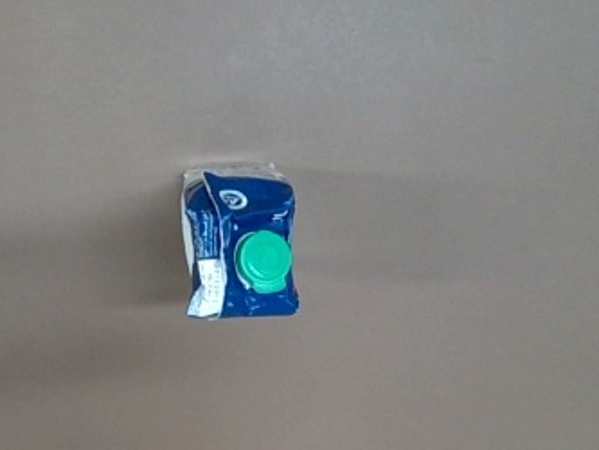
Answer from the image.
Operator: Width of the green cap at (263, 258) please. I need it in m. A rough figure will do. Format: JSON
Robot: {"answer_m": 0.03}
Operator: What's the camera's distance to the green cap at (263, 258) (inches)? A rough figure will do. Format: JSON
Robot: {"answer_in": 16}
